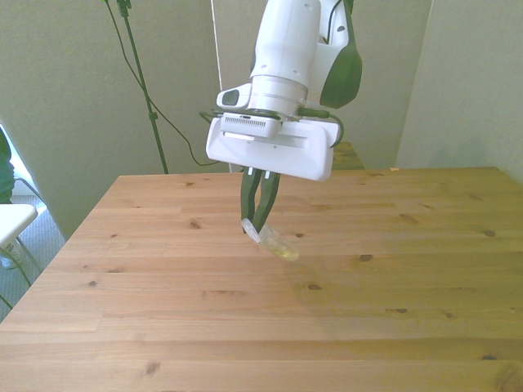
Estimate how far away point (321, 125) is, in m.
0.42
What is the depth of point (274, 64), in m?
0.43
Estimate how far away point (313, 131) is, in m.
0.42
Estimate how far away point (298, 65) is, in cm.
43.4
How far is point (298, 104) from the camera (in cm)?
44.4
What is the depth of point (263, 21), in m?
0.44
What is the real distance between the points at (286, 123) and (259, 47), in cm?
11.2
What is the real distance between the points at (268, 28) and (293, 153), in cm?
17.2
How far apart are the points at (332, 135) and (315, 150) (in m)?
0.03
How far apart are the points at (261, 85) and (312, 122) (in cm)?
8.5
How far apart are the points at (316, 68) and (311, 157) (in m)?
0.17
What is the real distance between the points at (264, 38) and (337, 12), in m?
0.23
